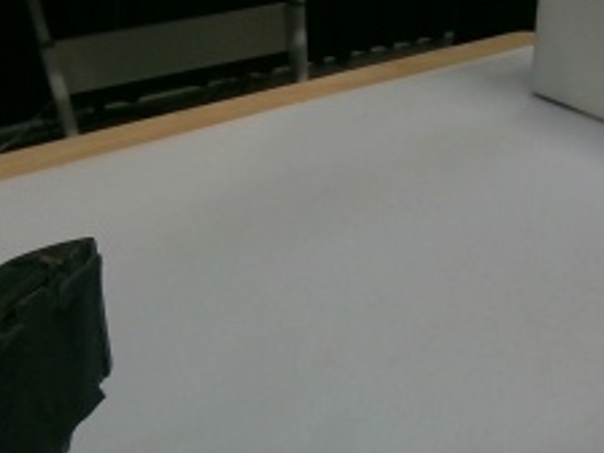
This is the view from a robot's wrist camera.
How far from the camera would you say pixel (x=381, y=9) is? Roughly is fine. 262 centimeters.
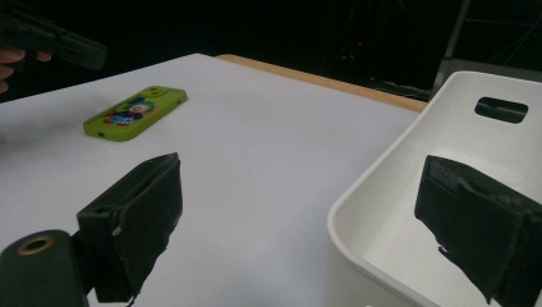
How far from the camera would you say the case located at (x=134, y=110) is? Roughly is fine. 40 centimeters.
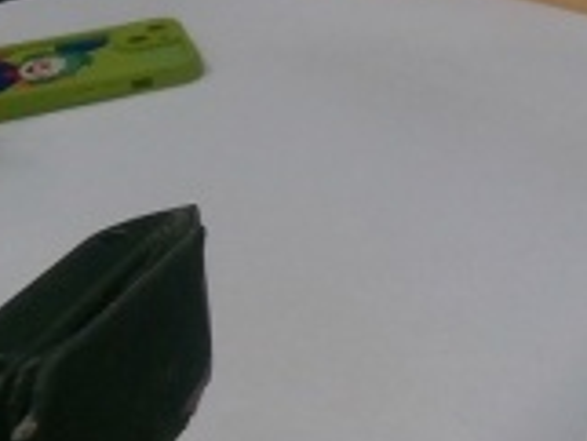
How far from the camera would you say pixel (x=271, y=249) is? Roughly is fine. 31 centimeters.
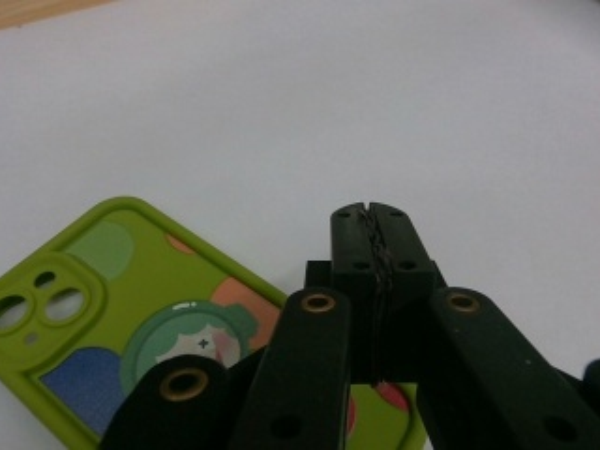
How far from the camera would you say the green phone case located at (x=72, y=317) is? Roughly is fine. 14 centimeters.
